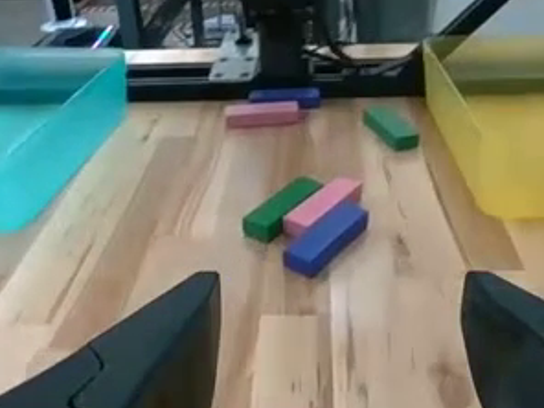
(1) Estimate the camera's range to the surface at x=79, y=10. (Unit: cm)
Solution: About 367.6 centimetres
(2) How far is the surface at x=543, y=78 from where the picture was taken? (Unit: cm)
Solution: About 63.1 centimetres
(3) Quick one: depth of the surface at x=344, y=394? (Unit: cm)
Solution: About 31.9 centimetres
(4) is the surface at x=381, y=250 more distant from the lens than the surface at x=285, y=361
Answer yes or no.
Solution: Yes
